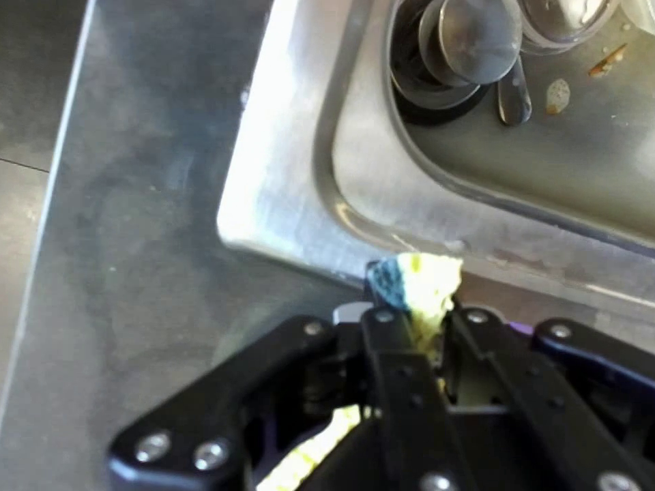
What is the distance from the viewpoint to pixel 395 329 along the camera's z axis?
0.122 m

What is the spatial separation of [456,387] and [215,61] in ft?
0.372

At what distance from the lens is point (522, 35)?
0.910 ft

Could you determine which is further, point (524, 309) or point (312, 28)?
point (524, 309)

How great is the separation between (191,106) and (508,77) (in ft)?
0.723

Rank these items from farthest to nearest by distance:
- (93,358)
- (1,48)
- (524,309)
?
1. (1,48)
2. (524,309)
3. (93,358)

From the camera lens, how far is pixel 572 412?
0.286ft

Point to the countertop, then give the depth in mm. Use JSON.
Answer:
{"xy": [150, 286], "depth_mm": 162}

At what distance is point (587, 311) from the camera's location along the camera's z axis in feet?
0.642

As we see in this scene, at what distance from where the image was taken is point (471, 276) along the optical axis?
181 mm

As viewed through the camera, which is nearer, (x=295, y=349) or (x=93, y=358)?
(x=295, y=349)

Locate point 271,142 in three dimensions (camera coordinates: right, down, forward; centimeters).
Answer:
(-1.7, -3.1, 15.1)

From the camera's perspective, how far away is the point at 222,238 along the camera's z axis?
161 millimetres

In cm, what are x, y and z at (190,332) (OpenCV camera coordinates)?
(-4.7, 3.0, 16.9)

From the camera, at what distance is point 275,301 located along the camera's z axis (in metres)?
0.172

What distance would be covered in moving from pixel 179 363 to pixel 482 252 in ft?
0.372

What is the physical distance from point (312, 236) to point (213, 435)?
0.281ft

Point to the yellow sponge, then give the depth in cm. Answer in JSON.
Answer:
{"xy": [432, 279], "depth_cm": 14.7}

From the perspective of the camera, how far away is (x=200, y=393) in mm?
96
